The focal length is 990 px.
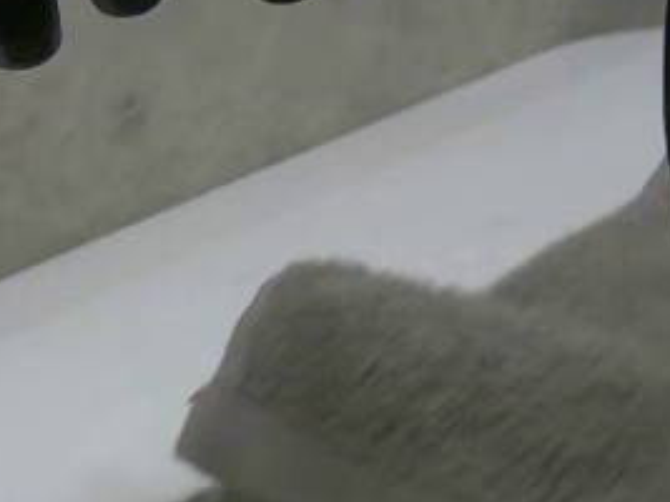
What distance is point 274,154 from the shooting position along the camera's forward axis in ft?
2.525

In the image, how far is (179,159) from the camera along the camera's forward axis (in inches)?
28.54

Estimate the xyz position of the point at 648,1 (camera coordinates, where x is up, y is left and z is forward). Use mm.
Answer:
(244, -310, 1013)

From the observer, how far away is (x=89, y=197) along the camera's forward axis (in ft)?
2.255

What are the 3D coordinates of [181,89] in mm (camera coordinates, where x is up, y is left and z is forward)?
(114, 110, 724)

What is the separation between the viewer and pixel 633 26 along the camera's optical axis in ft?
3.294

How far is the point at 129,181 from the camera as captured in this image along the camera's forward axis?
703mm

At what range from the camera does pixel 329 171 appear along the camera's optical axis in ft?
2.304

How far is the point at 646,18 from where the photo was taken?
1.014 m

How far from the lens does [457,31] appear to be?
2.854 feet

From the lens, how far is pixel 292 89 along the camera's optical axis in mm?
777
